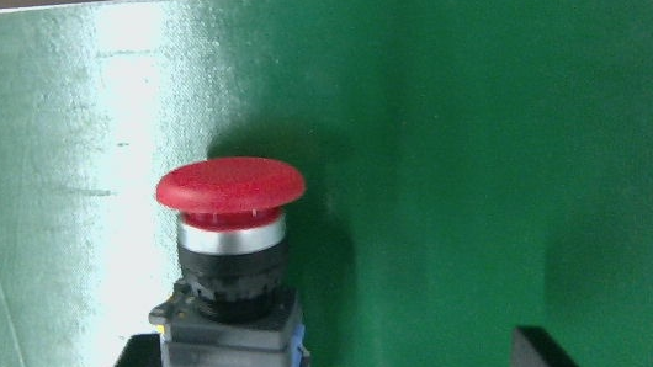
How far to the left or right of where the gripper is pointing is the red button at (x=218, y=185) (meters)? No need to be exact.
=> 0.03 meters to the left or so.
